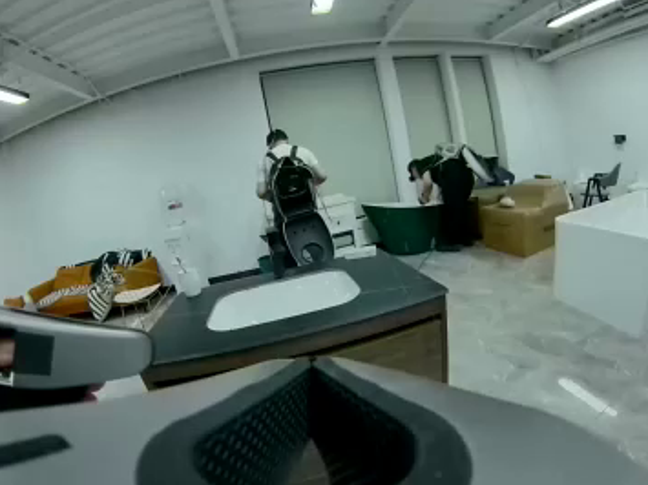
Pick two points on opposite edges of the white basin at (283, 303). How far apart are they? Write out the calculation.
Real size ≈ 45.2 cm
Edges: (210, 315), (356, 282)
Size in the image = √((356 − 210)² + (315 − 282)²) = 150 px
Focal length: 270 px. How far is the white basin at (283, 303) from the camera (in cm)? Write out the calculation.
Depth = focal length × real size ÷ size in the image = 270 × 45.2 ÷ 150 = 81.4 cm
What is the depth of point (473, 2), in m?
2.505
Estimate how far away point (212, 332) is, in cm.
65.4
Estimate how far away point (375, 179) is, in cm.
365.3
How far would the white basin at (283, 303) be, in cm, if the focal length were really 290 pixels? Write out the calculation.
Depth = focal length × real size ÷ size in the image = 290 × 45.2 ÷ 150 = 87.4 cm
